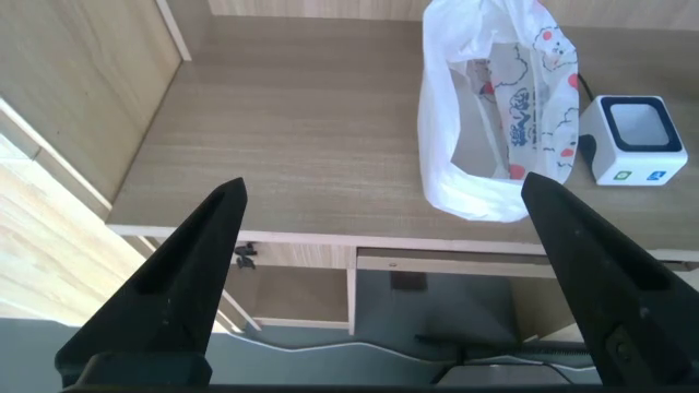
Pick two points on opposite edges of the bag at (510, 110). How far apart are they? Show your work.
True span ≈ 19.4 cm
Endpoints: (419, 110), (578, 110)
Span in the image = 578 − 419 = 159 px
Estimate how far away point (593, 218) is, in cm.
9.7
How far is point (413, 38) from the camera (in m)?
0.681
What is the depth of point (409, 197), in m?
0.484
